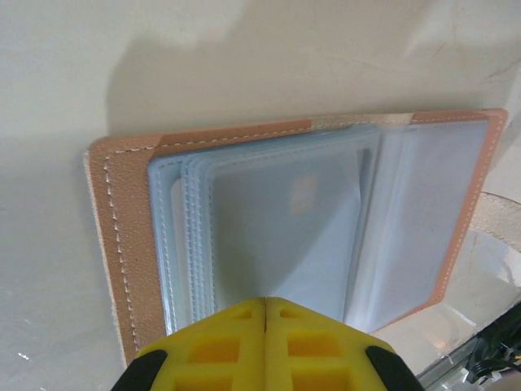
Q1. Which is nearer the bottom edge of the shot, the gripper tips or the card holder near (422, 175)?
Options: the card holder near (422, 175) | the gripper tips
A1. the gripper tips

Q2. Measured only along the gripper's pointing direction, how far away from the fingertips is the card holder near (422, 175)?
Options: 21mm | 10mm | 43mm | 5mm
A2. 43mm

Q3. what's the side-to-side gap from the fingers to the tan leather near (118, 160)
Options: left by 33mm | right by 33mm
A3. left by 33mm

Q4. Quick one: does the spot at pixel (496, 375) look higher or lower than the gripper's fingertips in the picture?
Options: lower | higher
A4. lower

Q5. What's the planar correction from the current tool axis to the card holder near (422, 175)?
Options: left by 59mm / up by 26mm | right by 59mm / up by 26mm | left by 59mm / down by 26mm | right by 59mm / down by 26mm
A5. right by 59mm / up by 26mm

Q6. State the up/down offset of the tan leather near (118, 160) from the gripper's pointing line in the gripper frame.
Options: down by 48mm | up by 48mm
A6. up by 48mm

